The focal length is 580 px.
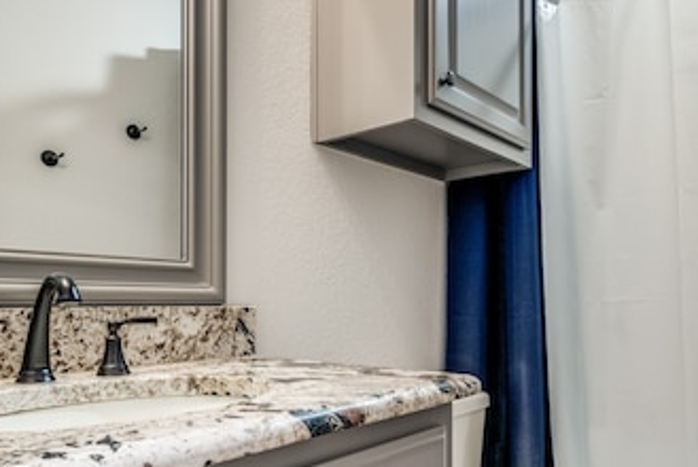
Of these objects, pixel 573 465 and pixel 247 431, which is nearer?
pixel 247 431

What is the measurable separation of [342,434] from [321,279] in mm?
685

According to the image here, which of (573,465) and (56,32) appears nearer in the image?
(56,32)

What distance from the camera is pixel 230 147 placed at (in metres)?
1.15

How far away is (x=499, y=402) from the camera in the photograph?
147 centimetres

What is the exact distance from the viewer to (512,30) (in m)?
1.36

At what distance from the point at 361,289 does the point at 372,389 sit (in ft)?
2.29

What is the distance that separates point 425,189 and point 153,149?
29.1 inches

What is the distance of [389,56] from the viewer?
3.73 feet

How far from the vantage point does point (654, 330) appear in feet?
4.43

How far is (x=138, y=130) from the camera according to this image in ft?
3.47

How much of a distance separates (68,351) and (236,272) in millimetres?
331

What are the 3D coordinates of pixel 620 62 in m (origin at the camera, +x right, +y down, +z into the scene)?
(0.70, -0.43, 1.48)

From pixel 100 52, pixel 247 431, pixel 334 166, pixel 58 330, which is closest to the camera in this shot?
pixel 247 431

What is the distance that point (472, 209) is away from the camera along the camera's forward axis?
158 centimetres

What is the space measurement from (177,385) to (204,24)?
2.10ft

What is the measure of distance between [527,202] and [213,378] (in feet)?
3.17

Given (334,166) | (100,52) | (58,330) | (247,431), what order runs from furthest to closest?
(334,166), (100,52), (58,330), (247,431)

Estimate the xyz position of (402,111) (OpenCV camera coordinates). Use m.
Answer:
(0.10, -0.22, 1.11)

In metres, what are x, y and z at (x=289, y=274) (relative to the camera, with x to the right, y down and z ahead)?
(-0.12, 0.09, 1.20)

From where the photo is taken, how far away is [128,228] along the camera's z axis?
1.01 m

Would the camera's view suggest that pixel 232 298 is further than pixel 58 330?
Yes

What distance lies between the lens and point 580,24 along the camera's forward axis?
5.08ft
